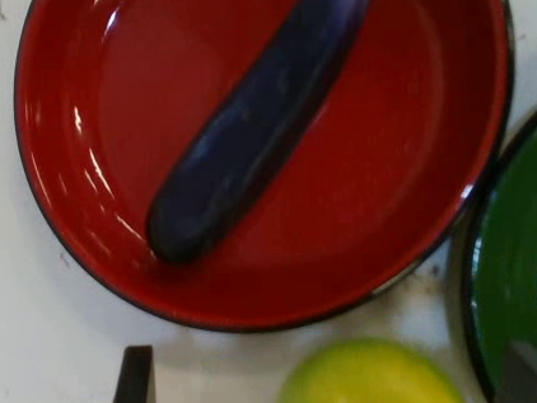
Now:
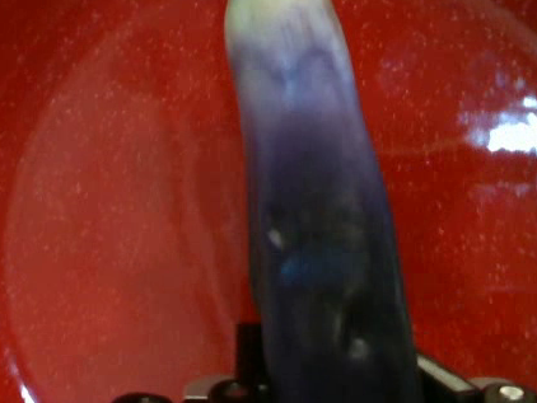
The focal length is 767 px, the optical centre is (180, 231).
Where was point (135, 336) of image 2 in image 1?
[138, 81]
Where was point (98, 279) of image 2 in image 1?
[130, 44]
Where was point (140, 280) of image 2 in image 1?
[152, 51]
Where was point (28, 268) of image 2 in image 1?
[95, 27]
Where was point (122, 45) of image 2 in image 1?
out of view
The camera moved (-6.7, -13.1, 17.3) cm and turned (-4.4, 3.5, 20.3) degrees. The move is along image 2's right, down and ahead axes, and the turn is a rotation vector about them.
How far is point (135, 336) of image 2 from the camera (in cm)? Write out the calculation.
Same point in image 1: (138, 81)
Lens distortion: small
Without the rotation = (138, 81) rotated by (4.4, -3.5, -20.3) degrees = (29, 52)
Disparity in y = 52 - 336 = -284 px
Pixels from centre = 52 - 231 = -179 px
Depth = (focal length · move down - pixels from centre · move ahead) / disparity = (767 · (-13.1) - (-179) · 17.3) / (-284) = (-10047.7 - (-3096.7)) / (-284) = -6951 / (-284) = 24.5 cm
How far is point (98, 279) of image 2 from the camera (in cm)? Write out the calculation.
Same point in image 1: (130, 44)
Lens distortion: small
Without the rotation = (130, 44) rotated by (4.4, -3.5, -20.3) degrees = (8, 18)
Disparity in y = 18 - 279 = -261 px
Pixels from centre = 18 - 231 = -213 px
Depth = (focal length · move down - pixels from centre · move ahead) / disparity = (767 · (-13.1) - (-213) · 17.3) / (-261) = (-10047.7 - (-3684.9)) / (-261) = -6362.8 / (-261) = 24.4 cm
